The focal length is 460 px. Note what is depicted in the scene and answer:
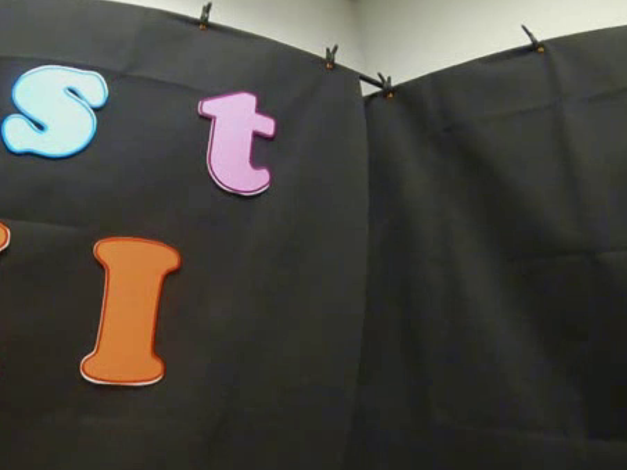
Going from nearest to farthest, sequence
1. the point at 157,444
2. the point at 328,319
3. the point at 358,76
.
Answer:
the point at 157,444
the point at 328,319
the point at 358,76

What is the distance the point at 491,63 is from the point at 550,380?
908 millimetres

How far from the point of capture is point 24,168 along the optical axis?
25.93 inches

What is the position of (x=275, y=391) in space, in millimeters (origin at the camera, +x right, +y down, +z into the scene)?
(-69, 360, 854)

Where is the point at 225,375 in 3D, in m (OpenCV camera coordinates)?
(-0.164, 0.304, 0.803)

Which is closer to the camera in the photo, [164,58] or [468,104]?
[164,58]

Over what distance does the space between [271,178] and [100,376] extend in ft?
1.910

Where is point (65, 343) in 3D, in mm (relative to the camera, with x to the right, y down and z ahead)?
(-413, 199, 643)

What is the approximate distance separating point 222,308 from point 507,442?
618mm

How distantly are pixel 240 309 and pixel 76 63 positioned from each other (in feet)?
2.205

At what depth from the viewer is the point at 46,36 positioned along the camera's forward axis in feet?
2.405

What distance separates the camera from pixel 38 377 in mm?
601

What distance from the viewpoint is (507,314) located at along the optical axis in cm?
80.8

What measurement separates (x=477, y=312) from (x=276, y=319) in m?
0.415

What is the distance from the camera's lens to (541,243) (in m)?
0.819

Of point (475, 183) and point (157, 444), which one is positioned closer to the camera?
point (157, 444)

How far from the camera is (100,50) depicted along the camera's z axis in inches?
31.58

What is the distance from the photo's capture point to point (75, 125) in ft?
2.407

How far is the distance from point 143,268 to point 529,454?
0.799 meters

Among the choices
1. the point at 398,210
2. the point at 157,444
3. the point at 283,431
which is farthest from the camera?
the point at 398,210

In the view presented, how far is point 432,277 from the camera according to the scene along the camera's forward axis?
3.179 feet

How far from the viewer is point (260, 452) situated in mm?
804

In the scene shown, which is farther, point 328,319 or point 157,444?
point 328,319
